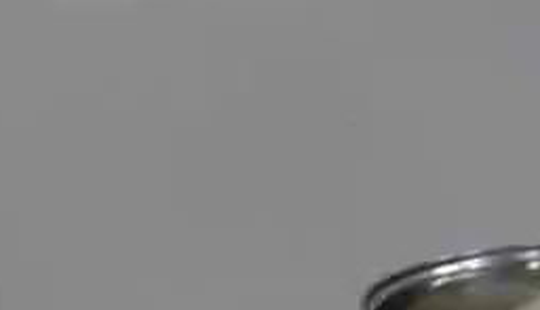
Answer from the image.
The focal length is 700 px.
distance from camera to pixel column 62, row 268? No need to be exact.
69 centimetres
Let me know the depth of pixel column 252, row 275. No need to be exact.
71 centimetres
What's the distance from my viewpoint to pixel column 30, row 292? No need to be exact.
68 centimetres
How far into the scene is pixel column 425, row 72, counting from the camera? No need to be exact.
73 centimetres
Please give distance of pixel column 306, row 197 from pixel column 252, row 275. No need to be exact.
10 centimetres
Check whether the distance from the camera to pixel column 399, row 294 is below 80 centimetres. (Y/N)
Y
